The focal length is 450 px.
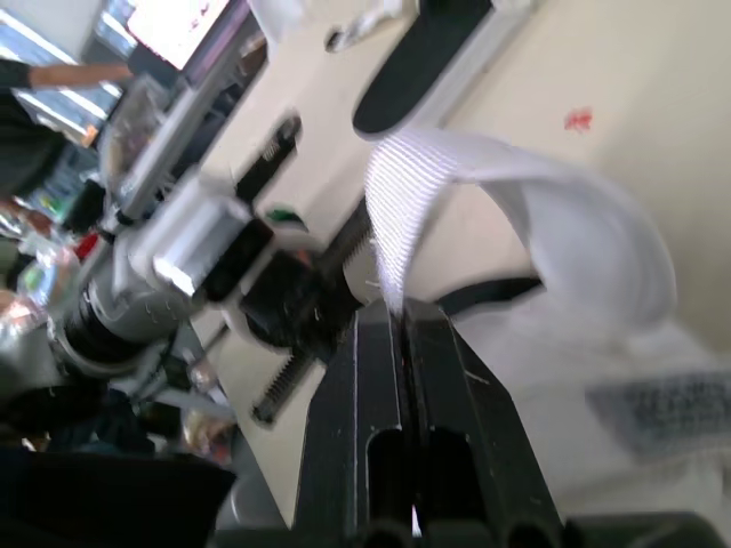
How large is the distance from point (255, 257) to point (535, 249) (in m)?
0.12

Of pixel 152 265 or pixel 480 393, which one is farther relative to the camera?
pixel 152 265

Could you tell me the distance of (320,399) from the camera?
0.228 feet

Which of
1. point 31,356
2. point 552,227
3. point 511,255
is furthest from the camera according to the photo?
point 31,356

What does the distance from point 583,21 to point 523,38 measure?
0.04m

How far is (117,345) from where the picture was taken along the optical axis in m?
0.30

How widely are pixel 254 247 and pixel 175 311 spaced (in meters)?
0.12

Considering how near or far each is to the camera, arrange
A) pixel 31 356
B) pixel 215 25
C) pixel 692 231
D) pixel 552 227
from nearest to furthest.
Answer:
pixel 552 227
pixel 692 231
pixel 31 356
pixel 215 25

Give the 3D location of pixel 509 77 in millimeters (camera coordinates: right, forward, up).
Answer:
(87, 271, 123)

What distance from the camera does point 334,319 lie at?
0.678 ft

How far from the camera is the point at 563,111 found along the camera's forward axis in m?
0.23

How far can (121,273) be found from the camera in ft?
0.89

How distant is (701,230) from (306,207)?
0.27m

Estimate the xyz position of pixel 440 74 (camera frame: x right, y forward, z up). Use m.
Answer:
(0.046, 0.285, 0.131)

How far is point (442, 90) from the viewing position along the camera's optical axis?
289 millimetres

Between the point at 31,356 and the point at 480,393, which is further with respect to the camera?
the point at 31,356

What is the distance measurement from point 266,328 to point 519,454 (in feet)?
0.51

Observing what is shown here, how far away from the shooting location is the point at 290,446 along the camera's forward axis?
0.27 metres

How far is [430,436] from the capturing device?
0.06m

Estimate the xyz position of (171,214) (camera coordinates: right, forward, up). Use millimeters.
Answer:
(-74, 167, 24)

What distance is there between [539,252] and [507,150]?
0.125 feet

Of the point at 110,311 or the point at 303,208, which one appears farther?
the point at 303,208

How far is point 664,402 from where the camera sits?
0.12 m
